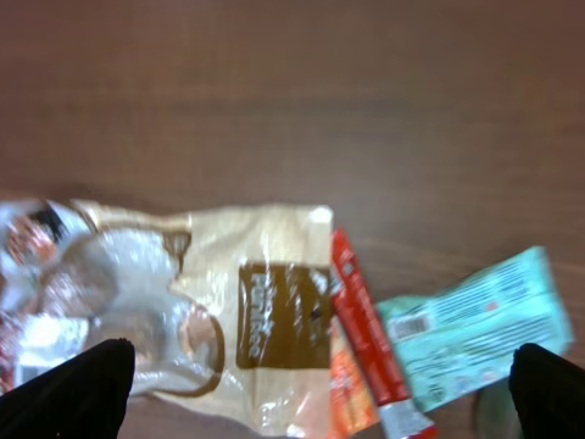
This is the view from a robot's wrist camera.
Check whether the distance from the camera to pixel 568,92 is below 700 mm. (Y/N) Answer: Y
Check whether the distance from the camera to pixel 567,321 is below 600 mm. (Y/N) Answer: Y
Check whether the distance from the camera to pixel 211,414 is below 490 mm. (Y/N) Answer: Y
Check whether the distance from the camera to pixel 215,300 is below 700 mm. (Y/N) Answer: Y
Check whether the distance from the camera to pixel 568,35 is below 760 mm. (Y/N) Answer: Y
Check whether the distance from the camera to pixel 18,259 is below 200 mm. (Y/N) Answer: N
